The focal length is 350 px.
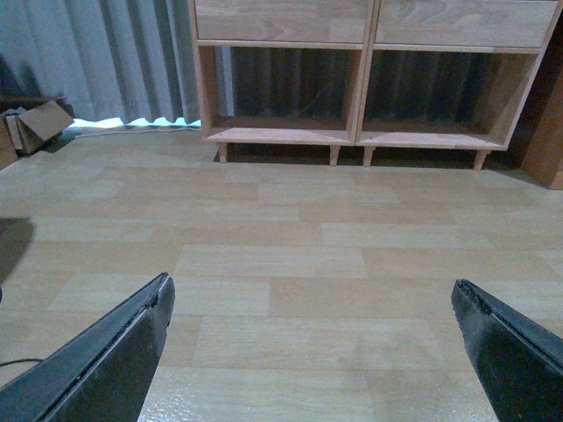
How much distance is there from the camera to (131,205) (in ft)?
3.710

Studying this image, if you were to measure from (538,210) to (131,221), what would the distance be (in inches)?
51.89

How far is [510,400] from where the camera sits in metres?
0.080

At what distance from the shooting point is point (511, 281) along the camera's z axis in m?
0.866

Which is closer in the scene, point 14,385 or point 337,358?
point 14,385

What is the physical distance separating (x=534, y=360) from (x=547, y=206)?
1408 mm

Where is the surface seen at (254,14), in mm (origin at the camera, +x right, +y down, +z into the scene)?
(-88, -673, 1164)

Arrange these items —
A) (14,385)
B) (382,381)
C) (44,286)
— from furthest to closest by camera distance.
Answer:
(44,286) > (382,381) > (14,385)

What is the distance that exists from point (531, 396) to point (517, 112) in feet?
5.286

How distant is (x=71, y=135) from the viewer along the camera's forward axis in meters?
1.662

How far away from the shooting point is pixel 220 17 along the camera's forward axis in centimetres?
116.9

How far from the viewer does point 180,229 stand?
102.6cm

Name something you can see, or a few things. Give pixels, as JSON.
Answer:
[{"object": "cardboard box", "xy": [35, 127]}]

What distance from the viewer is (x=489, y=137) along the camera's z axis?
1504 mm

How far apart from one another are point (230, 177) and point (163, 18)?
0.820 meters

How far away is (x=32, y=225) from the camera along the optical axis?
1.021 meters

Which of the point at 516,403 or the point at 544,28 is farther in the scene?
the point at 544,28

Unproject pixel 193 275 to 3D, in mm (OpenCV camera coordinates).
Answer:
(-216, 146, 861)
